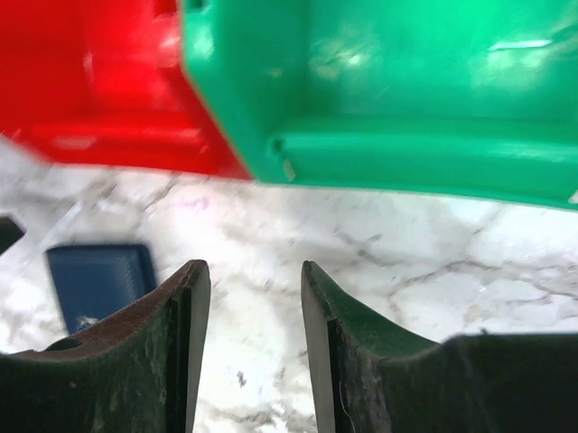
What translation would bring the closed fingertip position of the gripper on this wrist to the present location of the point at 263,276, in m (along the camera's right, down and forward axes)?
(0.000, 0.011, 0.054)

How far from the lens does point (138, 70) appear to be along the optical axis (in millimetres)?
190

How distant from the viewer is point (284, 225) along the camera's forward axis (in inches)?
7.53

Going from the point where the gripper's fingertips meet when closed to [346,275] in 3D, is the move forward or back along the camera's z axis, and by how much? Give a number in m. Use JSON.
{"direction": "forward", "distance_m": 0.039}

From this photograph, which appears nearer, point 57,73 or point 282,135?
point 282,135

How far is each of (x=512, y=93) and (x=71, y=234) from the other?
0.247 meters

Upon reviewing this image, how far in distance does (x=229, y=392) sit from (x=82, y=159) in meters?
0.156

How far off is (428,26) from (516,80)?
0.122 feet

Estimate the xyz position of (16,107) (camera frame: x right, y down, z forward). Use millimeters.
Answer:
(-119, -48, 163)

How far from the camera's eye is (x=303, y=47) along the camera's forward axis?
0.158 metres

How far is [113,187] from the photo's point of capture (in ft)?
0.724

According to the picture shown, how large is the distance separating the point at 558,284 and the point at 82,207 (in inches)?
9.70

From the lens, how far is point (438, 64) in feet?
0.497

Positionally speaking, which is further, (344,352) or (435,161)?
(435,161)

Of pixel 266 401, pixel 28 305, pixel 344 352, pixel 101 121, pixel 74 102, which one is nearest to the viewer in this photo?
pixel 344 352

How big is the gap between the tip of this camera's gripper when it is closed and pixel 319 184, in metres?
0.040

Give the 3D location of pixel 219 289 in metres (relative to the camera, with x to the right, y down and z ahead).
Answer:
(-0.038, 0.040, 0.214)

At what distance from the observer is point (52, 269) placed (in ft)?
0.755

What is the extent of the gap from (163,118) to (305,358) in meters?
0.139

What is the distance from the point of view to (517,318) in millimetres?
167

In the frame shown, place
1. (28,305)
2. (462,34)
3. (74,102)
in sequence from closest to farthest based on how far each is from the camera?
1. (462,34)
2. (74,102)
3. (28,305)

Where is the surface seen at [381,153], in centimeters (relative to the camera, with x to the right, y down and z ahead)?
(2.9, -2.0, 12.4)

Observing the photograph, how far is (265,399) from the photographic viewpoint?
0.224 meters

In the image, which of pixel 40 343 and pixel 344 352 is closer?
pixel 344 352

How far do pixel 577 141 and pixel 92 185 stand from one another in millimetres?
227

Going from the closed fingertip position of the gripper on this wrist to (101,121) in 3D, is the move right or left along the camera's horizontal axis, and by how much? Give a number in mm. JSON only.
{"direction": "left", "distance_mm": 69}

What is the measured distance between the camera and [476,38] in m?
0.145
